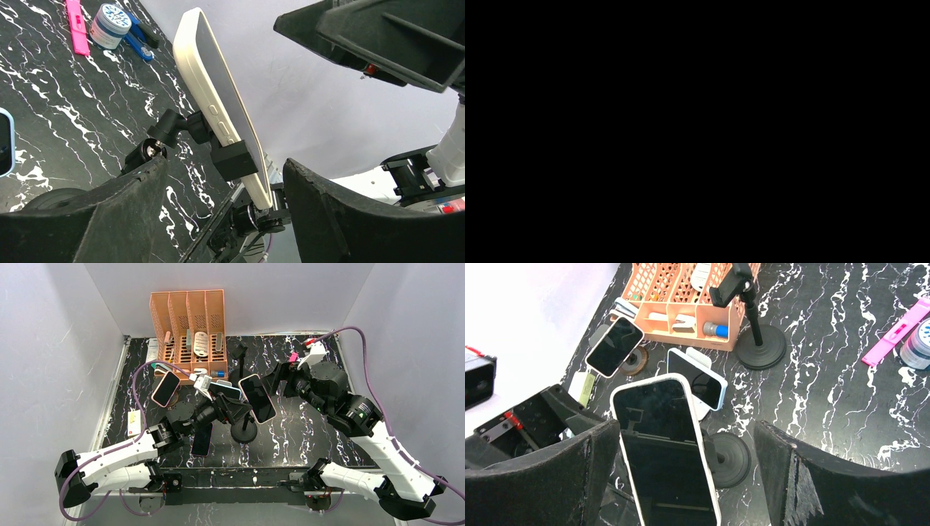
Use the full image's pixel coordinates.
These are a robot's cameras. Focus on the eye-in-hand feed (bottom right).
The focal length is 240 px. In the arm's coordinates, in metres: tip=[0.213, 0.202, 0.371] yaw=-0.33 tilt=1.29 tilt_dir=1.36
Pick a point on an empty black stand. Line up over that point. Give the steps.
Empty black stand: at (754, 340)
Spot straight below the gripper: (765, 472)
Offset right in the image ≈ 0.016 m, after correcting for the viewing angle (in raw pixels, the point is left of the landing spot)
Offset up in the image ≈ 0.269 m
Image right, in the arm's axes = (cos(yaw), sin(yaw)) = (cos(-0.33), sin(-0.33)) = (0.946, -0.324)
Image up, in the arm's axes = (-sin(yaw), cos(yaw)) = (0.324, 0.946)
Move = offset right × image right + offset up × image up = 0.016 × (0.946, -0.324) + 0.269 × (0.324, 0.946) = (0.102, 0.249) m
Target = tip + move = (0.213, 0.202) + (0.102, 0.249) = (0.315, 0.451) m
Distance to move = √(0.102² + 0.249²) = 0.269 m
Lined up to begin with (within 0.02 m)? 0.269 ≥ 0.02, so no
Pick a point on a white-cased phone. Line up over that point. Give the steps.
White-cased phone: at (696, 381)
Spot straight below the gripper: (765, 472)
Offset right in the image ≈ -0.096 m
Offset up in the image ≈ 0.167 m
Image right, in the arm's axes = (cos(yaw), sin(yaw)) = (cos(-0.33), sin(-0.33)) = (0.946, -0.324)
Image up, in the arm's axes = (-sin(yaw), cos(yaw)) = (0.324, 0.946)
Move = offset right × image right + offset up × image up = -0.096 × (0.946, -0.324) + 0.167 × (0.324, 0.946) = (-0.037, 0.189) m
Target = tip + move = (0.213, 0.202) + (-0.037, 0.189) = (0.176, 0.391) m
Distance to move = √((-0.037)² + 0.189²) = 0.193 m
Lined up to begin with (within 0.02 m)? 0.193 ≥ 0.02, so no
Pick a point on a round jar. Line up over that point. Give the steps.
Round jar: at (917, 348)
Spot straight below the gripper: (765, 472)
Offset right in the image ≈ 0.270 m
Offset up in the image ≈ 0.173 m
Image right, in the arm's axes = (cos(yaw), sin(yaw)) = (cos(-0.33), sin(-0.33)) = (0.946, -0.324)
Image up, in the arm's axes = (-sin(yaw), cos(yaw)) = (0.324, 0.946)
Move = offset right × image right + offset up × image up = 0.270 × (0.946, -0.324) + 0.173 × (0.324, 0.946) = (0.311, 0.076) m
Target = tip + move = (0.213, 0.202) + (0.311, 0.076) = (0.524, 0.278) m
Distance to move = √(0.311² + 0.076²) = 0.320 m
Lined up to begin with (within 0.02 m)? 0.320 ≥ 0.02, so no
